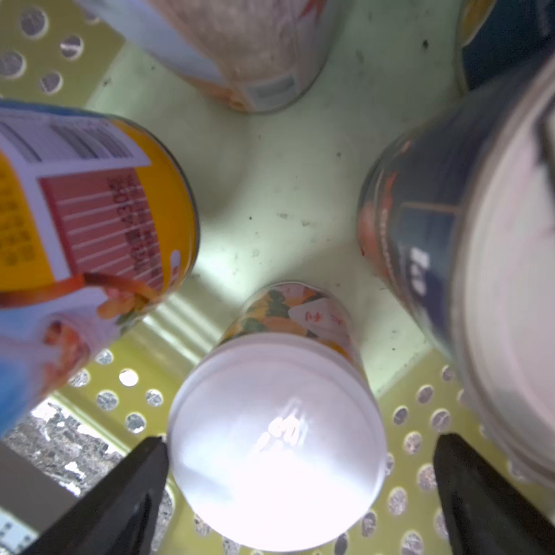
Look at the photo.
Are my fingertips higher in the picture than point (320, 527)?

Yes.

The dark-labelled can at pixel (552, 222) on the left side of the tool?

No.

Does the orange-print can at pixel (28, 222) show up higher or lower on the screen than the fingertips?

In the image, the orange-print can at pixel (28, 222) appears higher than the fingertips.

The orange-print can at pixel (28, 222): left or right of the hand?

It's left for the orange-print can at pixel (28, 222).

